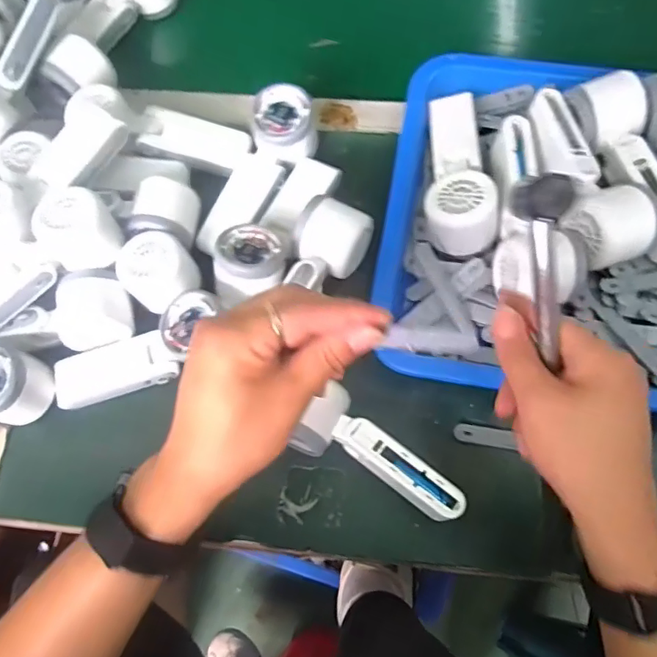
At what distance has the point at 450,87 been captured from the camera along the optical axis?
54.9cm

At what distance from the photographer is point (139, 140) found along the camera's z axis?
0.530 meters

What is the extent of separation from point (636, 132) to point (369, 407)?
0.323 metres

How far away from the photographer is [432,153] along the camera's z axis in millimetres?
510

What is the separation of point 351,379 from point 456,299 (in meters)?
0.112

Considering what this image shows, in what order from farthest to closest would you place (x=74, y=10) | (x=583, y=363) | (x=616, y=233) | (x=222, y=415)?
1. (x=74, y=10)
2. (x=616, y=233)
3. (x=583, y=363)
4. (x=222, y=415)

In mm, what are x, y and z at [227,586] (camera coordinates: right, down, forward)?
(-218, 555, 1098)

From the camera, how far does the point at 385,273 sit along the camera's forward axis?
0.470m

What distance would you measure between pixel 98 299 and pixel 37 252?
60 millimetres

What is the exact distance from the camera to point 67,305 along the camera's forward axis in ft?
1.517

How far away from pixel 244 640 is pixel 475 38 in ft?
3.669

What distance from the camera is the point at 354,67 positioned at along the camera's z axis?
627mm

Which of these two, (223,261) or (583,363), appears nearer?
(583,363)

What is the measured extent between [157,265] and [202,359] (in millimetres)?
216

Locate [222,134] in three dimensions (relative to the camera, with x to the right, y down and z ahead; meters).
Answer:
(-0.102, -0.183, 0.543)

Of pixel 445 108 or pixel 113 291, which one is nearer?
pixel 113 291

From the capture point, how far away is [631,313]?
45.1 centimetres

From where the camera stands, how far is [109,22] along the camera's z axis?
2.032 ft

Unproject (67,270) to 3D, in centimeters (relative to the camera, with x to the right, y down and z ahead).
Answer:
(-22.0, -4.6, 45.8)

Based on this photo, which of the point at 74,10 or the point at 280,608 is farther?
the point at 280,608

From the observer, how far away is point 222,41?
2.743ft

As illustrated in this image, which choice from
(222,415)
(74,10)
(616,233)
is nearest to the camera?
(222,415)

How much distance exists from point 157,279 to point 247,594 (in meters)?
0.884
